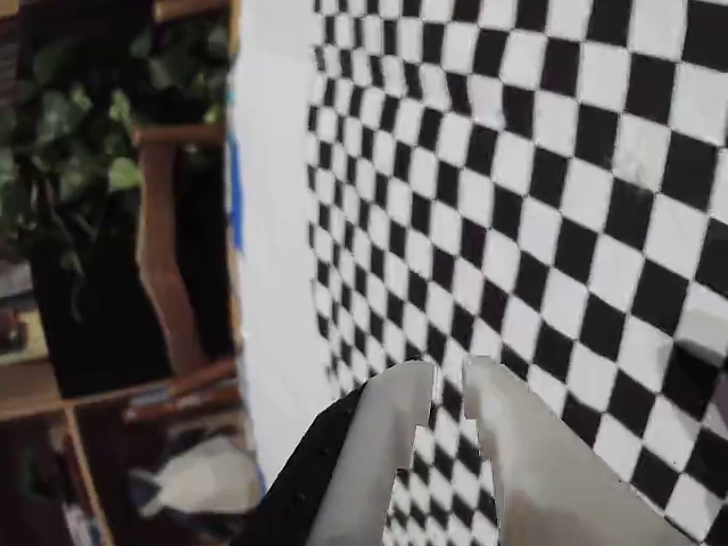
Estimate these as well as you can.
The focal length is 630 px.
**Which would the camera see as farther away: the spot at pixel (274, 449) or the spot at pixel (121, 41)?**
the spot at pixel (121, 41)

**Please report the distance between the lens and the spot at pixel (593, 380). (Unit: mm) A rough figure will do. Say it as you would aloud.**
two hundred six millimetres

**Give me the range from the camera to the spot at pixel (372, 307). (Unit: mm) A rough figure will do. Say it as you would aloud.**
three hundred fifty-six millimetres

